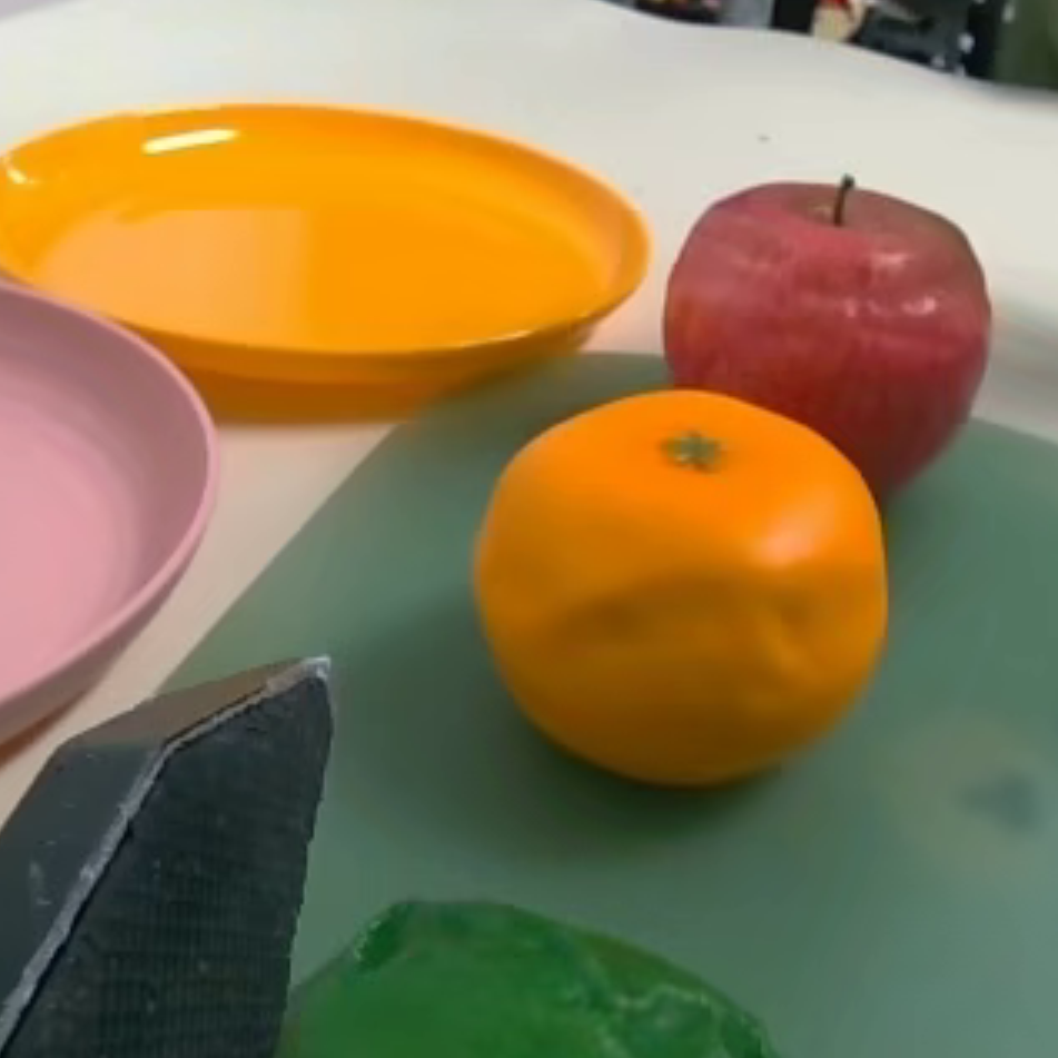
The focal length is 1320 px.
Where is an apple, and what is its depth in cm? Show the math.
Pixel: (826, 302)
Endpoints: (691, 232), (972, 392)
Span in the image = √((972 - 691)² + (392 - 232)²) = 323 px
True span ≈ 7.4 cm
Depth = focal length · true span / span in the image = 1320 · 7.4 / 323 = 30.2 cm
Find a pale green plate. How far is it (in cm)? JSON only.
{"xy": [1002, 916], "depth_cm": 22.9}
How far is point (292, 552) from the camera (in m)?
0.286
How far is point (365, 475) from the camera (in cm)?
31.3
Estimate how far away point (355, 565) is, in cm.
28.6
